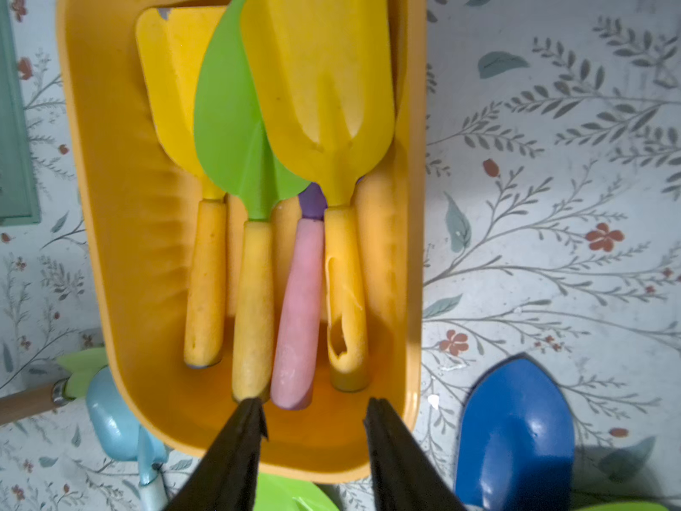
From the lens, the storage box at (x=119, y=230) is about 15.6 centimeters away.
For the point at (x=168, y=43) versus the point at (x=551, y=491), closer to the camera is the point at (x=168, y=43).
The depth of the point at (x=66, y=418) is 26.5 centimeters.
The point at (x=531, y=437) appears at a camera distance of 18.6 centimeters.
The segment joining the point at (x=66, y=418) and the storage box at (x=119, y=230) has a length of 24.6 centimeters.
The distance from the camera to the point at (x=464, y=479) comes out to 19.6 centimeters.
